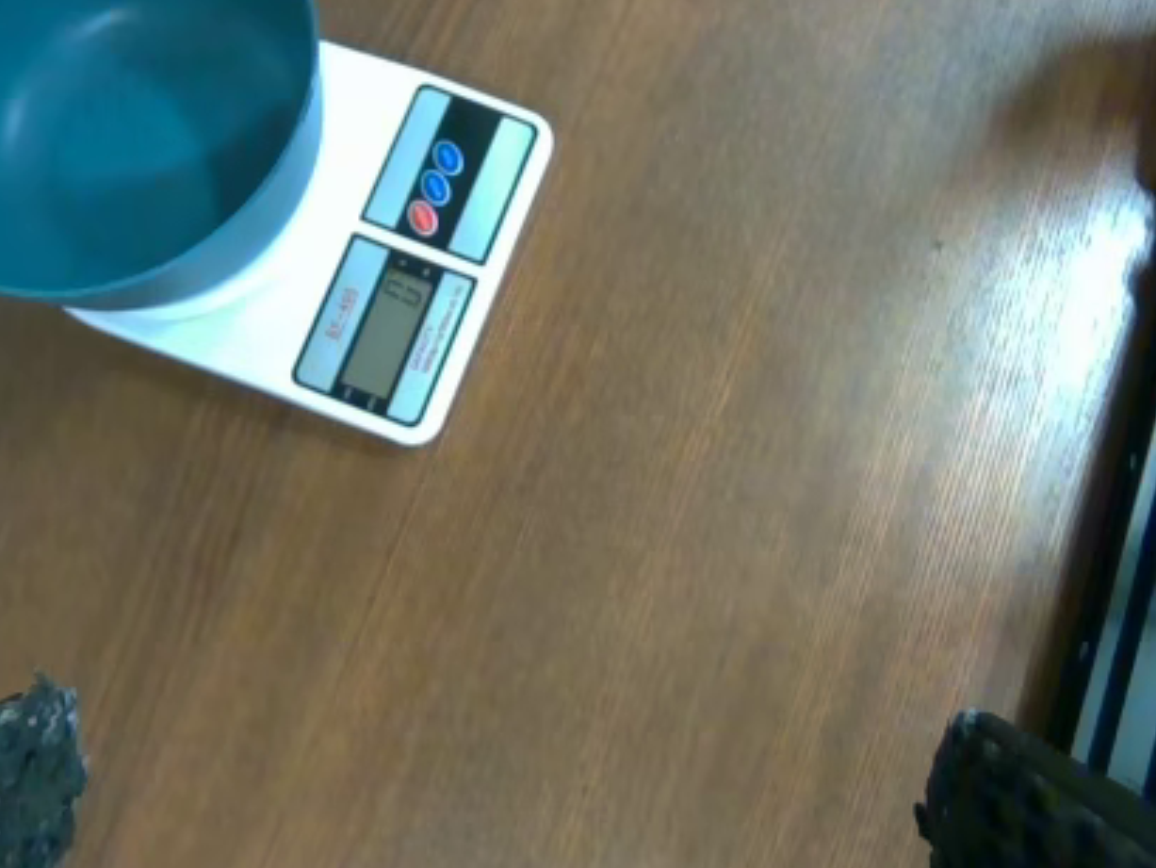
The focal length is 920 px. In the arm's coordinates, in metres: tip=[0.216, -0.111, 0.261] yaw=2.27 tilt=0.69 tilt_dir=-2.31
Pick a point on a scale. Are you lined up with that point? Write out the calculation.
Scale: pixel (343, 326)
Spot straight below the gripper: (585, 671)
Offset right in the picture ≈ -0.097 m
Offset up in the picture ≈ 0.134 m
Picture right, in the arm's axes = (cos(yaw), sin(yaw)) = (cos(2.27), sin(2.27)) = (-0.644, 0.765)
Picture up, in the arm's axes = (-sin(yaw), cos(yaw)) = (-0.765, -0.644)
Move = offset right × picture right + offset up × picture up = -0.097 × (-0.644, 0.765) + 0.134 × (-0.765, -0.644) = (-0.040, -0.161) m
Goal = tip + move = (0.216, -0.111) + (-0.040, -0.161) = (0.176, -0.272) m
Length of the move = √((-0.040)² + (-0.161)²) = 0.166 m
Lined up (within 0.02 m)? 0.166 ≥ 0.02, so no
